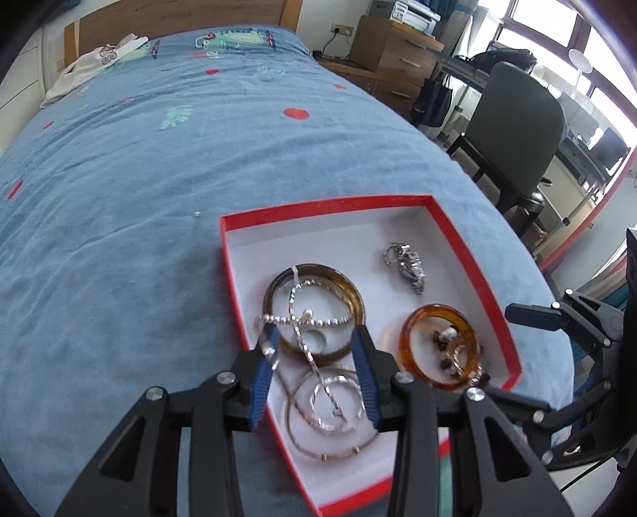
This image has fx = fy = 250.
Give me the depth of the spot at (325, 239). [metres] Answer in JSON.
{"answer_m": 0.21}

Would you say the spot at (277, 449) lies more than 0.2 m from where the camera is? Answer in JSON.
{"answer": false}

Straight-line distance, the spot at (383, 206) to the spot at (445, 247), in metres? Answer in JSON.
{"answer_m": 0.08}

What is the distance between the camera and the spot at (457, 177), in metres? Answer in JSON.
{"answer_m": 0.35}

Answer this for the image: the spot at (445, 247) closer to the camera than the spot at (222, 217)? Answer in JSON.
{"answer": false}

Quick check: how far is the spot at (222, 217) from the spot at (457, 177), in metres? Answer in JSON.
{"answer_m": 0.39}

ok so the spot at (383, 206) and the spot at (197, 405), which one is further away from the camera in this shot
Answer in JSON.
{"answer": "spot at (383, 206)"}

